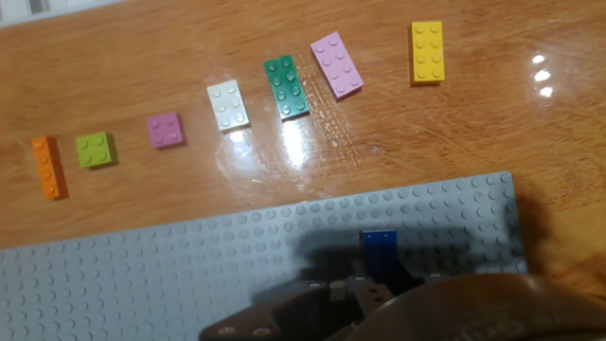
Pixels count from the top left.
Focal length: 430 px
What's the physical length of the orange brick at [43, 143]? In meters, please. 0.032 meters
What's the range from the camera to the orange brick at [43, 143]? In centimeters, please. 22.2 centimeters
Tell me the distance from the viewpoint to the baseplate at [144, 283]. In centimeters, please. 22.5 centimeters
